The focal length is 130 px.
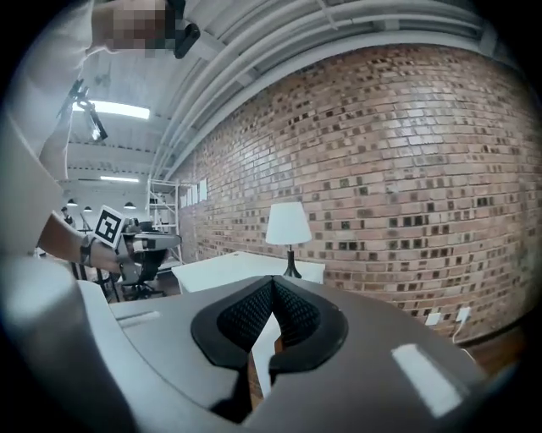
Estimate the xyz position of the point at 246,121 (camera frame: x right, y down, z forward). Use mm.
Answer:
(-273, -964, 1145)

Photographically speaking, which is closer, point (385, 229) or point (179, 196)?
point (385, 229)

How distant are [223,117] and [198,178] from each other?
36.71 inches

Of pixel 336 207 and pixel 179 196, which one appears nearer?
pixel 336 207

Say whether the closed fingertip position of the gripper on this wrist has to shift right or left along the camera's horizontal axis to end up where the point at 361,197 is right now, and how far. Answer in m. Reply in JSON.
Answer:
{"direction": "right", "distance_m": 0.493}

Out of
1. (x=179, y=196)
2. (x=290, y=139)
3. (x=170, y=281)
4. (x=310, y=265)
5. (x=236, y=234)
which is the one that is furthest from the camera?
(x=179, y=196)

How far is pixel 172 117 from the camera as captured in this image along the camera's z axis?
164.7 cm

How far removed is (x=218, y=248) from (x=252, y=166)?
1.006 m

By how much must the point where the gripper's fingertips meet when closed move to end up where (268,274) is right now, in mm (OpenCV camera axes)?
(-12, 278, 547)

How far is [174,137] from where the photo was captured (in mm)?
1718

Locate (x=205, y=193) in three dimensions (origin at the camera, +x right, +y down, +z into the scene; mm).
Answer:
(-893, -273, 1577)

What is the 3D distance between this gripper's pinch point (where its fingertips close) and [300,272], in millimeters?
620

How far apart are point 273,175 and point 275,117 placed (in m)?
0.530

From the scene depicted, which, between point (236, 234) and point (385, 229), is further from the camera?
point (236, 234)

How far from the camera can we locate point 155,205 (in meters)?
1.947

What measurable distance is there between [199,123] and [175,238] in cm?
251.6

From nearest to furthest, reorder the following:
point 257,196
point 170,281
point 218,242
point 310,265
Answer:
point 310,265
point 257,196
point 218,242
point 170,281

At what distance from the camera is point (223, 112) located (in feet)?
4.606

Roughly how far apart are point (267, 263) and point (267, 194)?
1.669 ft

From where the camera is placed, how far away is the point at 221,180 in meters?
1.358

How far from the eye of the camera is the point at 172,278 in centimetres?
188.8

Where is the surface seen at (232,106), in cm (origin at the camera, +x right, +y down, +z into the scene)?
(-50.7, -137.4, 130.1)

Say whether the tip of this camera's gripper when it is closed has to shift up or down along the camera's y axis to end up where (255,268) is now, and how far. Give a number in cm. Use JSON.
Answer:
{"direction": "down", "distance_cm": 28.5}

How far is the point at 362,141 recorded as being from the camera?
586 mm

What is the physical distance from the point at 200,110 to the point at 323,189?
1.901 m

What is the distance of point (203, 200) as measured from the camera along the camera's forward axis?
161.1cm

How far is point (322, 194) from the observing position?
2.434ft
